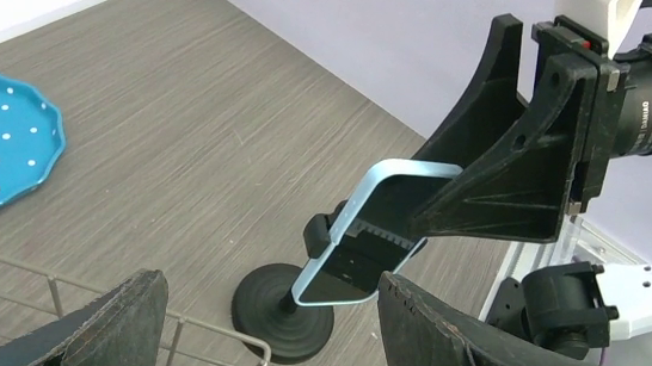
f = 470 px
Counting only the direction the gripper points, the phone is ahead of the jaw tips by 108 mm.
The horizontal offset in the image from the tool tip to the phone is 65 mm to the right.
